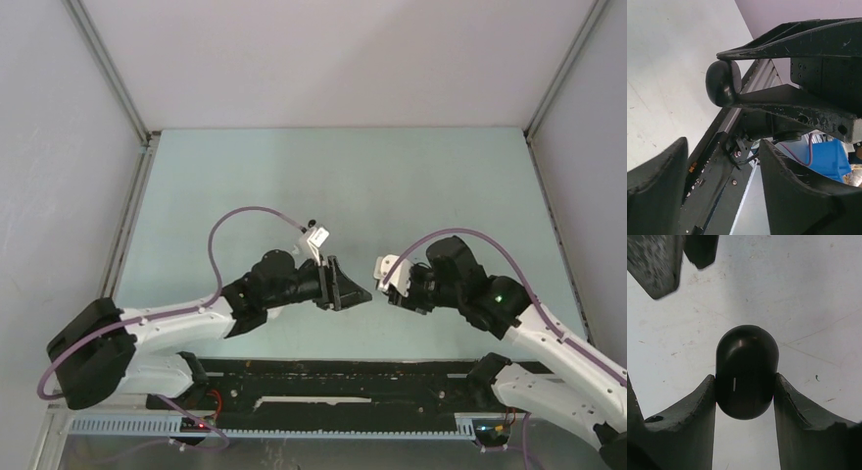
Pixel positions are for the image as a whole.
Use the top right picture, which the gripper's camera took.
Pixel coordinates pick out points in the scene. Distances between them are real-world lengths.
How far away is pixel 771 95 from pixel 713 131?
0.727ft

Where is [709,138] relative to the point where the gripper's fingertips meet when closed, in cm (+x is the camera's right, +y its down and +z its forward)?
(-5.1, 2.0, 23.5)

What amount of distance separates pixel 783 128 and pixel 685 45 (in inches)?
9.13

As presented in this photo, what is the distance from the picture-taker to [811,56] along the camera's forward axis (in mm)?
158

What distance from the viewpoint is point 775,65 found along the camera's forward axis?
709mm

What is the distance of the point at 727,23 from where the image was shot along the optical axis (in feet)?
1.685

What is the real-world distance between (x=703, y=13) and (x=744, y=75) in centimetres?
17.1

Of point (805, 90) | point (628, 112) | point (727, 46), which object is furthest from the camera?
point (727, 46)

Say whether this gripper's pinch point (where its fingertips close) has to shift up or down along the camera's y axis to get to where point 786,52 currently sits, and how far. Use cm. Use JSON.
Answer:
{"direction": "up", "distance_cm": 6.8}

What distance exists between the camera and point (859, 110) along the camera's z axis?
6.23 inches

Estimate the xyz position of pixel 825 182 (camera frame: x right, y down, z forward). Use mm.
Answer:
(29, 23, 78)

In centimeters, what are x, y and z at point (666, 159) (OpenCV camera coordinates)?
(-3.9, 2.1, 10.0)

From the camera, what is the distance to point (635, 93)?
0.883ft

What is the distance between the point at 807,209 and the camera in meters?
0.064

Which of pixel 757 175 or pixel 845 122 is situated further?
pixel 757 175

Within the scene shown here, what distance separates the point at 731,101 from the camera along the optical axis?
18.2cm

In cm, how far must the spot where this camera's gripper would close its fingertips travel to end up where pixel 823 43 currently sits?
9.7

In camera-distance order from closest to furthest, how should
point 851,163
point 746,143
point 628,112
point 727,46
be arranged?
1. point 628,112
2. point 746,143
3. point 727,46
4. point 851,163

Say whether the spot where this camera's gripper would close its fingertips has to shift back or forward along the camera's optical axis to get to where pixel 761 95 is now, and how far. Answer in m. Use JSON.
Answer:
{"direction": "forward", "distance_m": 0.052}

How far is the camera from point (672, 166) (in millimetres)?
103

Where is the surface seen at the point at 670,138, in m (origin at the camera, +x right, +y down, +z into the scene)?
(-0.110, 0.032, 0.305)

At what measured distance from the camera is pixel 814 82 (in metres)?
0.196

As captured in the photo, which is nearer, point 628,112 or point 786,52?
point 786,52

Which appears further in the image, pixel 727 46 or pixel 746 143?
pixel 727 46

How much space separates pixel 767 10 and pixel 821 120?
53.4cm

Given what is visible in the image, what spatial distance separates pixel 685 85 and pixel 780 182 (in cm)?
29.6

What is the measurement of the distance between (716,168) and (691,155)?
2.38 inches
